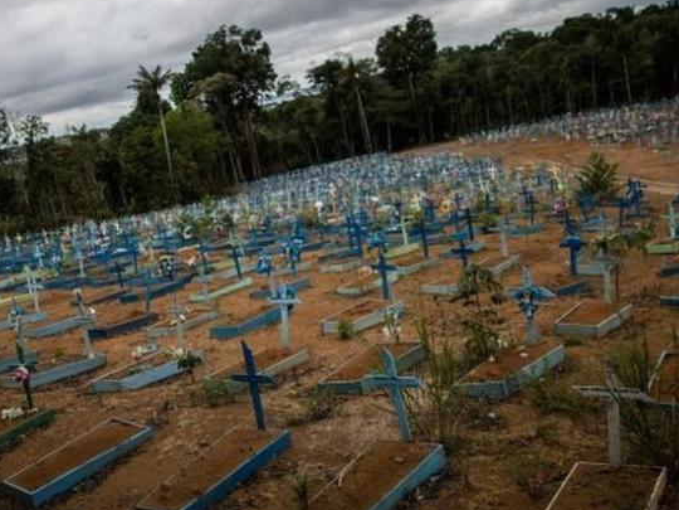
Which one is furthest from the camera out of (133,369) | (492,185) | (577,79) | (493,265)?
(577,79)

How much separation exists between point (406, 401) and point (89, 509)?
3.66 meters

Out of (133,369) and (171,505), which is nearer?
(171,505)

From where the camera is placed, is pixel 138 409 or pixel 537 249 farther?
pixel 537 249

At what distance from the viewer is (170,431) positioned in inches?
320

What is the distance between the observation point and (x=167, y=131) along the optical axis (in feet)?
156

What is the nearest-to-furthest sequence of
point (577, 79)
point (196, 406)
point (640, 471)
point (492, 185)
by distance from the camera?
point (640, 471) < point (196, 406) < point (492, 185) < point (577, 79)

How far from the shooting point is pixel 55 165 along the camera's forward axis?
40.7m

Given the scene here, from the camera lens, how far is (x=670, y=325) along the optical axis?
9780 millimetres

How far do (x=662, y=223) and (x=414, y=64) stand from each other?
5558cm

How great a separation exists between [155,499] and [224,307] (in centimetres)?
893

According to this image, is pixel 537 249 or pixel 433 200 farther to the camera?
pixel 433 200

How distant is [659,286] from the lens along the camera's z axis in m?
12.0

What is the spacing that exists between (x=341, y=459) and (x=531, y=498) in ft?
6.31

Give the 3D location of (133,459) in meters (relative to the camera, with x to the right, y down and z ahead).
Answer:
(-2.27, 2.25, 7.47)

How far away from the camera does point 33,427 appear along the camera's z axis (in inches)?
338

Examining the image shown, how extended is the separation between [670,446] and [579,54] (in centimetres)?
6857

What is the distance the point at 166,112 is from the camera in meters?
53.1

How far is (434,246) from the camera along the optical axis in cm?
1888

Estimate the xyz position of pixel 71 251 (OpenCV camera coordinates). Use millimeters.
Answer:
(-10759, -167, 27155)

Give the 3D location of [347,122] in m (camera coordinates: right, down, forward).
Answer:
(0.66, -12.84, 69.45)

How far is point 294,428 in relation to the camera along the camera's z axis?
7885mm

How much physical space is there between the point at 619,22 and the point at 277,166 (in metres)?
37.7
